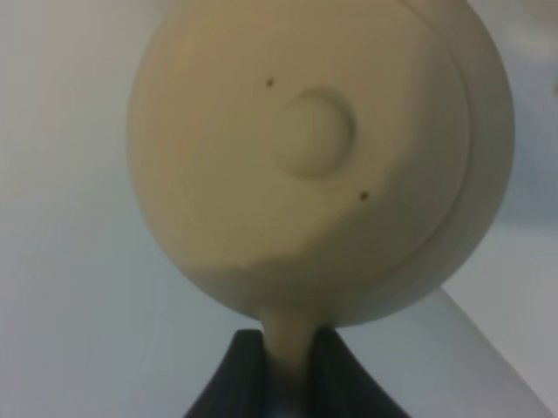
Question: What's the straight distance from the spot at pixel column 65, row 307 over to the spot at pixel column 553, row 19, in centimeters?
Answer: Straight-line distance, the spot at pixel column 65, row 307 to the spot at pixel column 553, row 19: 25.0 cm.

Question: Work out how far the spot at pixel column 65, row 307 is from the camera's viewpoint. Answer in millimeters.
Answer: The distance from the camera to the spot at pixel column 65, row 307 is 268 mm.

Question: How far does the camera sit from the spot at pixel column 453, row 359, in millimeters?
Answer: The spot at pixel column 453, row 359 is at a depth of 286 mm.

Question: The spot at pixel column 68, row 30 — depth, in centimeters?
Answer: The distance between the lens and the spot at pixel column 68, row 30 is 21.5 cm.

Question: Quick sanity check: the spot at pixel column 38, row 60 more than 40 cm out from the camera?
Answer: No

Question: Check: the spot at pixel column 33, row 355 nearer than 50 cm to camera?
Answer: Yes

